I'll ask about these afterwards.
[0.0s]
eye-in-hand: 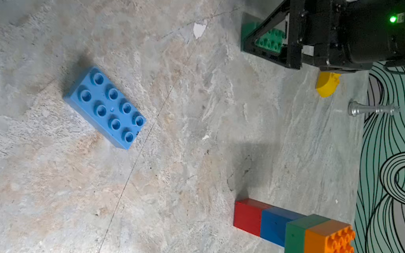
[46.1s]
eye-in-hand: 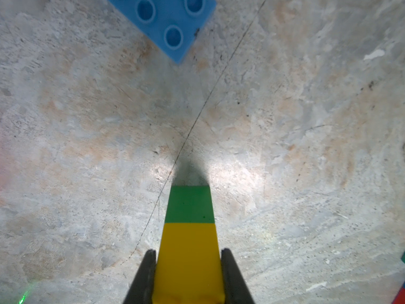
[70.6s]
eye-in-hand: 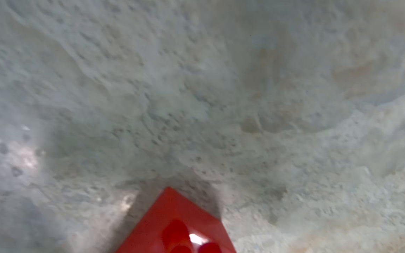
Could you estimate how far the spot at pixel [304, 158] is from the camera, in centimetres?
10.3 centimetres
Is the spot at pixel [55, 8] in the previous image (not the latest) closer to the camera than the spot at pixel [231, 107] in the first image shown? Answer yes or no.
Yes
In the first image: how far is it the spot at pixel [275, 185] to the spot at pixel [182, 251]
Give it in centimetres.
19.7 centimetres
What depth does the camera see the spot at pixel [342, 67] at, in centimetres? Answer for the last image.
9.6 centimetres
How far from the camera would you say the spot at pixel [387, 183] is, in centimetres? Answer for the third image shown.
12.0 centimetres
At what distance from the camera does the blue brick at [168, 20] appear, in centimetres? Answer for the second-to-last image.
8.8 centimetres
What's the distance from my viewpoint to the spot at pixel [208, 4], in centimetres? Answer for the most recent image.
7.8 centimetres
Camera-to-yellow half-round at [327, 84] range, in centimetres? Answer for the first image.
50.7 centimetres
